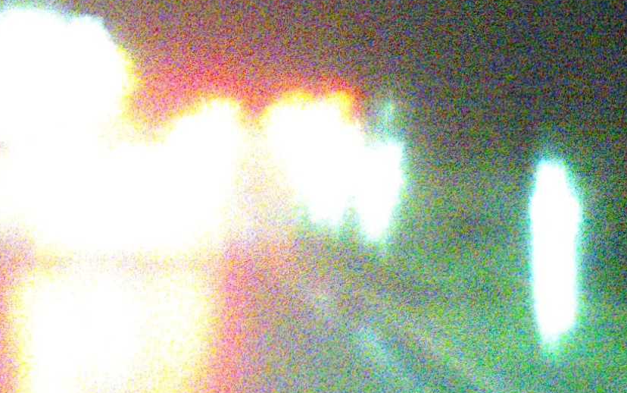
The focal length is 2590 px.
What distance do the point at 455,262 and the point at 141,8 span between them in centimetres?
4934

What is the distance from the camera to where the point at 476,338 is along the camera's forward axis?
17050 millimetres

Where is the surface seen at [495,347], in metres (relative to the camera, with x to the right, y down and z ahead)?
(1.14, 0.94, 16.38)

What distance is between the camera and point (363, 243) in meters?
29.0

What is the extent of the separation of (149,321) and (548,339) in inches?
305

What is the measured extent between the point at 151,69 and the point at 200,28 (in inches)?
72.0

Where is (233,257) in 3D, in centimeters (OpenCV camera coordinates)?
(-74, 56, 2384)

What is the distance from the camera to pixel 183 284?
77.7 feet

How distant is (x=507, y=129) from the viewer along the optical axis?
41389mm

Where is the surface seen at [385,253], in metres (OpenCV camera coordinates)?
(0.76, 0.60, 27.51)

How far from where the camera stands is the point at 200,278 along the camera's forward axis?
78.0 ft

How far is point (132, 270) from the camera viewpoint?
23719 mm

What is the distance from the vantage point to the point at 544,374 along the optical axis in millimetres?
15042

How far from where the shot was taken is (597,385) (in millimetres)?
14209

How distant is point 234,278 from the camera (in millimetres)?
23708

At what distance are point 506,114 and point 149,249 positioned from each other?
18.6m

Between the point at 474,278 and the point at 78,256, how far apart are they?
12.2ft
